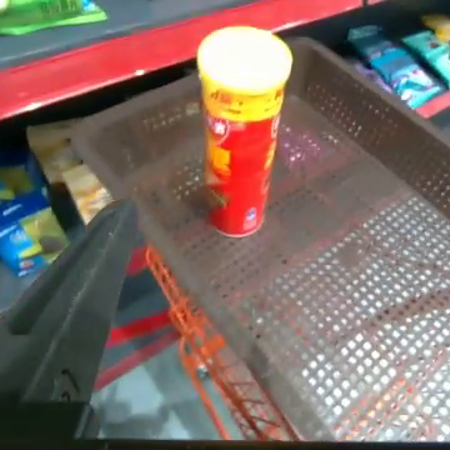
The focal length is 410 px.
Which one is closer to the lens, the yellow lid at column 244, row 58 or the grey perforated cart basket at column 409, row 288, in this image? yellow lid
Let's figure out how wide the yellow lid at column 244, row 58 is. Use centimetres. 6.9
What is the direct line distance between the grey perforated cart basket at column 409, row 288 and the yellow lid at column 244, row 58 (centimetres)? 29.7
